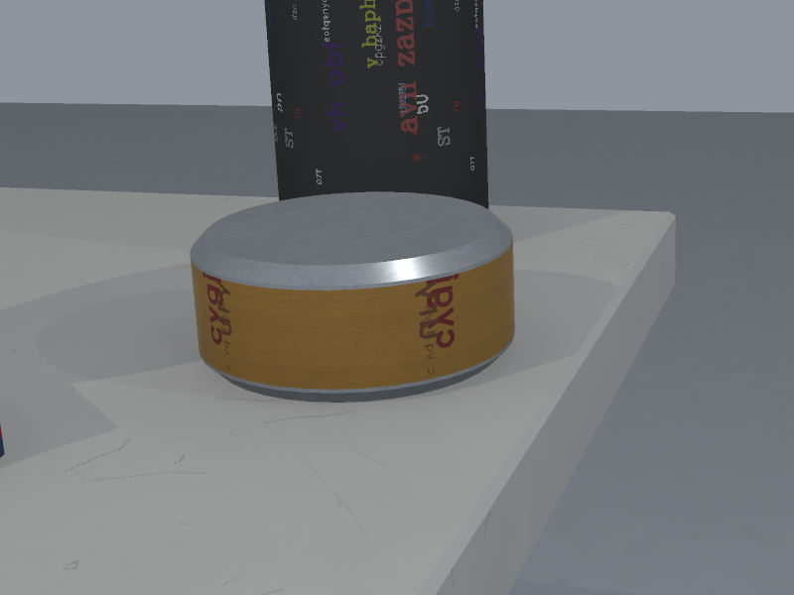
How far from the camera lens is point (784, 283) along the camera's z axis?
2795 millimetres

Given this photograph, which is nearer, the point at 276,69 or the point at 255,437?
the point at 255,437

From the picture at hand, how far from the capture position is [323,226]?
1.195ft

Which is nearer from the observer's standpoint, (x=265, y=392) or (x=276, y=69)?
(x=265, y=392)

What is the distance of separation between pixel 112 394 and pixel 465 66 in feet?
0.55

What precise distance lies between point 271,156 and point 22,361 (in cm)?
396.6

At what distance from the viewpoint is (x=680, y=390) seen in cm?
226.1

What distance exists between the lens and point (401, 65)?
433 millimetres

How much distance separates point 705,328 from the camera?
8.361ft

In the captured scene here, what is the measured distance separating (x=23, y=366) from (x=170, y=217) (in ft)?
0.54

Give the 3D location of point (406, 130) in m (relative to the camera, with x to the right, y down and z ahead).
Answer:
(0.003, -0.053, 0.439)

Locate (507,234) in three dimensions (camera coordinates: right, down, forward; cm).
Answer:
(2.9, -1.6, 35.9)

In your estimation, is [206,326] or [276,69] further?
[276,69]

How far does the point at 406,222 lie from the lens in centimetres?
36.4

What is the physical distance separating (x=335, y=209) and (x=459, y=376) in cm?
6.7

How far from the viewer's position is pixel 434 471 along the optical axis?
0.30 metres

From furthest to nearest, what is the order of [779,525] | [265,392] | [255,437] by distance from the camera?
[779,525]
[265,392]
[255,437]

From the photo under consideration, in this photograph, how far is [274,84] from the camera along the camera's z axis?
456mm

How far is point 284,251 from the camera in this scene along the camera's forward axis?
34.2 cm

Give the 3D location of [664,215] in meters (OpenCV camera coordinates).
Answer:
(0.097, -0.030, 0.500)

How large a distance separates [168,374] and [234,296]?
4.0 cm

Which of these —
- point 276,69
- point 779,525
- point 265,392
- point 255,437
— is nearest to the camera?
point 255,437

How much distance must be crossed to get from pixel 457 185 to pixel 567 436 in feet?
0.42
